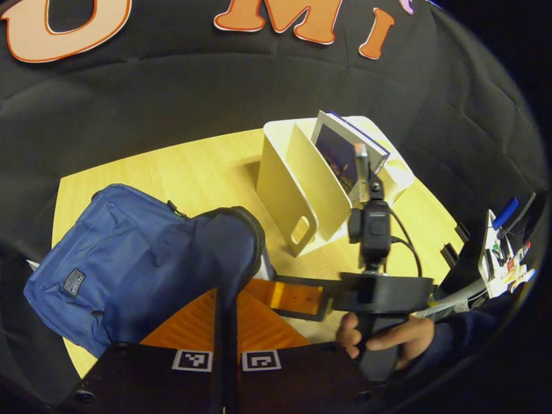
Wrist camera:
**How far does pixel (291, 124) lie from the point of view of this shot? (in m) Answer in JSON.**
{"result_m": 0.436}

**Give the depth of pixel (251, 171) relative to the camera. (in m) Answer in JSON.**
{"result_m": 0.565}

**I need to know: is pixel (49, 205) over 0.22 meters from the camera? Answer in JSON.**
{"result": true}

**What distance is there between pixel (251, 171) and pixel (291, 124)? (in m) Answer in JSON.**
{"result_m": 0.189}

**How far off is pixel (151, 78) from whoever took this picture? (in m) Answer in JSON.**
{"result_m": 0.334}

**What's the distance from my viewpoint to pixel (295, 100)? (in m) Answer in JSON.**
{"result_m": 0.627}

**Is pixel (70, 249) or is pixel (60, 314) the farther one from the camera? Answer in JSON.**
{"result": "pixel (70, 249)"}

